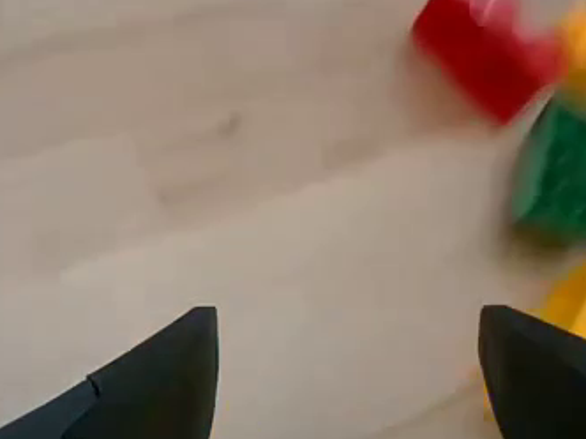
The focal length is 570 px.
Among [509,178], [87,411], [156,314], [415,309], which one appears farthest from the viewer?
[509,178]

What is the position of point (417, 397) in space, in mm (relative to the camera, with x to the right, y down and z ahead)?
(43, 61, 194)

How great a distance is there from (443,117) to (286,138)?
7.3 cm

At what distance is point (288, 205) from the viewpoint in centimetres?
21.7

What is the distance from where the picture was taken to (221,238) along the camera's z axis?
206 mm

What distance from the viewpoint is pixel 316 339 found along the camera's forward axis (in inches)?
7.72

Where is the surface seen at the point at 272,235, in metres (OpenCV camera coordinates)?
(-0.007, 0.006, 0.210)

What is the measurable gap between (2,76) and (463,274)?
0.191m

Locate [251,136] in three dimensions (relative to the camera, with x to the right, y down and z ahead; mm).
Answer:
(-16, -33, 228)

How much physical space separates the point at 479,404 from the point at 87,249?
14.6cm

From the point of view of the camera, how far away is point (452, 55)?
0.856 feet

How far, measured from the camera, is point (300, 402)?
0.609 ft

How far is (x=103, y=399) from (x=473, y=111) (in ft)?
0.751

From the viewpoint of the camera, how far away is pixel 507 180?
0.245 metres

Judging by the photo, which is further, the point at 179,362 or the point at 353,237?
the point at 353,237

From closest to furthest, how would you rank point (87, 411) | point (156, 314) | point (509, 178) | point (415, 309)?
point (87, 411), point (156, 314), point (415, 309), point (509, 178)

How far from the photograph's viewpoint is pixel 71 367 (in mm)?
176

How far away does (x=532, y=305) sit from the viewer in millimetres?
220

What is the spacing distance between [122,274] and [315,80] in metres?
0.116

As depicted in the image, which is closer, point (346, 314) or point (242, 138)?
point (346, 314)

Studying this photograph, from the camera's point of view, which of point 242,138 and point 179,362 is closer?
point 179,362

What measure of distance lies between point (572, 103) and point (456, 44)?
0.056 metres

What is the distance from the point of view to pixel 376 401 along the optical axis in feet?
0.627
